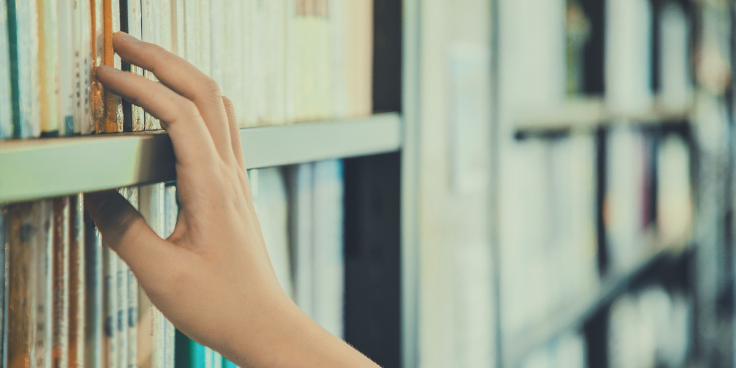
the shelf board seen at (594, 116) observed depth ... 2.29 metres
